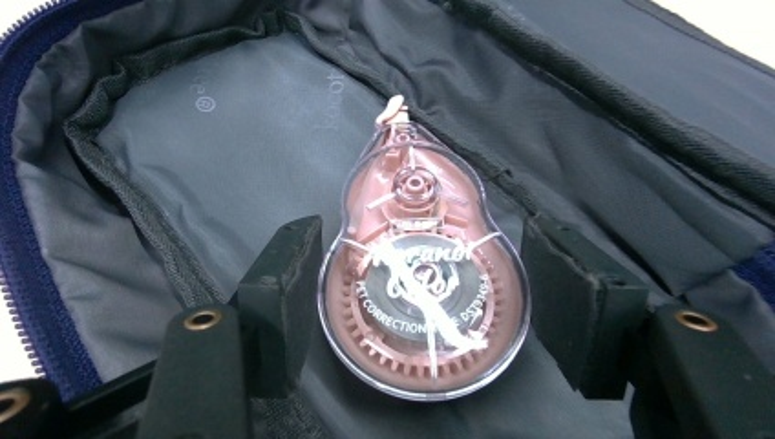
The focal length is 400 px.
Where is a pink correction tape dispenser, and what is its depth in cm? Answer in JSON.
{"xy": [423, 300], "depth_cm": 8.4}
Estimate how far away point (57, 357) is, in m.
0.079
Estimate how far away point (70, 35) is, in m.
0.117
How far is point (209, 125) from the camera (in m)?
0.141
